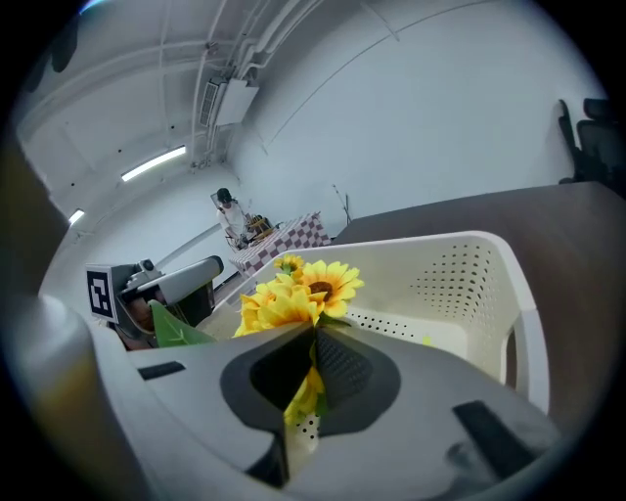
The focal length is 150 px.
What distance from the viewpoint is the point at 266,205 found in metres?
3.322

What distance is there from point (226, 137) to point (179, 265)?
310.2cm

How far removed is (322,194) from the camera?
84.29 inches

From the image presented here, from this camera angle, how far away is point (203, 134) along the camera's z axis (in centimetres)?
205.9

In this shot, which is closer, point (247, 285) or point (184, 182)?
point (247, 285)

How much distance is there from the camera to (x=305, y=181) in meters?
2.190

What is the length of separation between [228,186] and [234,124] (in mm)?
1542

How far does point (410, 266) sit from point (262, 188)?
337.6 centimetres

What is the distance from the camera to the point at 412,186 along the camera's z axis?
131.7cm

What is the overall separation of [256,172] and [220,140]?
1.199 metres

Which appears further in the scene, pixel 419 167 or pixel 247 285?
pixel 419 167

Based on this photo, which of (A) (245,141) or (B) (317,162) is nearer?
(B) (317,162)

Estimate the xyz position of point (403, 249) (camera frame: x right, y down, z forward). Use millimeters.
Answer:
(98, 3, 150)

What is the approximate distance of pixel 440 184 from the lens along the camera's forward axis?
1.110 m

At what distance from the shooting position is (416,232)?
381 millimetres

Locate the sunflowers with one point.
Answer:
(298,289)

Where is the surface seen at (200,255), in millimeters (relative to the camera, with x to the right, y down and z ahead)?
(-2733, 237, 2997)

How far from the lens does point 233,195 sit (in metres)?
3.454
